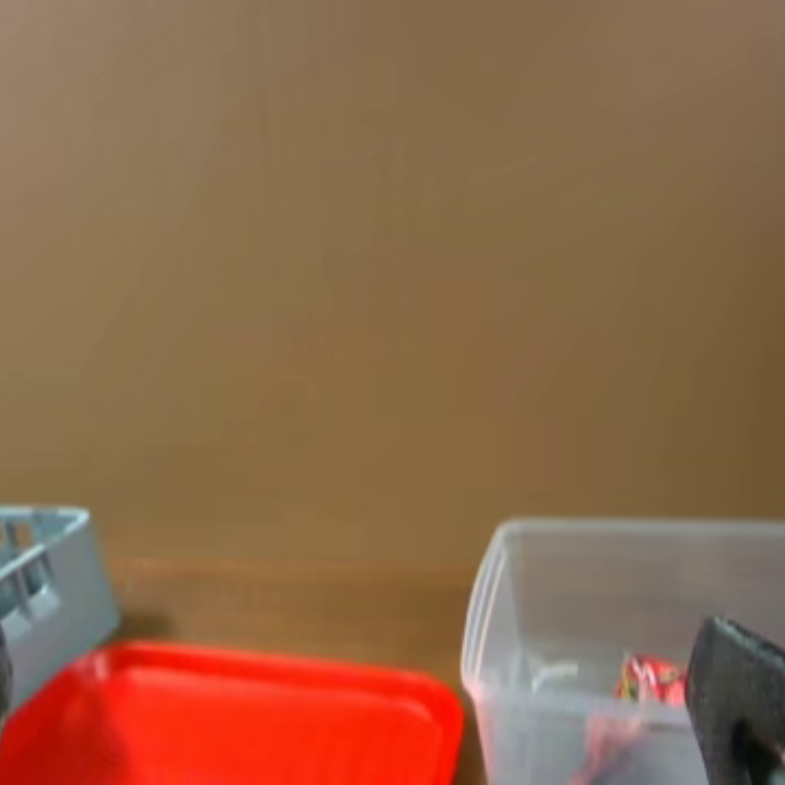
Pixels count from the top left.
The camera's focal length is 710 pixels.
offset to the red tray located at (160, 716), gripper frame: Left by 0.13 m; down by 0.32 m; forward by 0.27 m.
